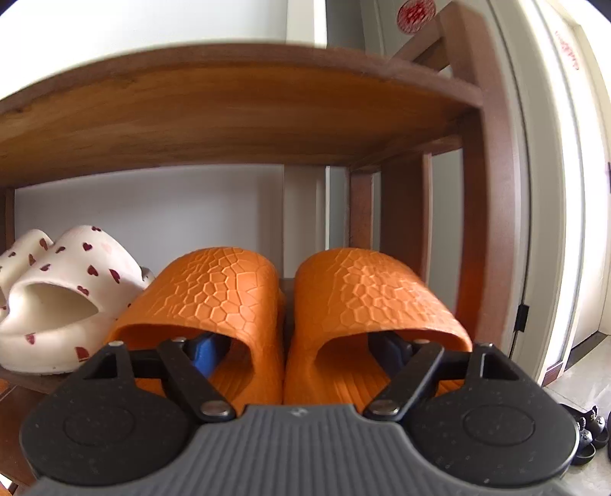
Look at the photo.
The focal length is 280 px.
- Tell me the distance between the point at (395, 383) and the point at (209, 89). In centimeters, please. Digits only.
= 18.0
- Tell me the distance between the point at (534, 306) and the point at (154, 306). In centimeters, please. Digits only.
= 103.7
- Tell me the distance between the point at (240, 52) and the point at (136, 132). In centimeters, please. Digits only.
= 14.7
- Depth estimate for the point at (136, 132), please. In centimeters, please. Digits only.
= 20.6
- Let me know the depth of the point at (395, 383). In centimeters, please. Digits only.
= 6.5
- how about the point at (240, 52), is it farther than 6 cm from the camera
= Yes.
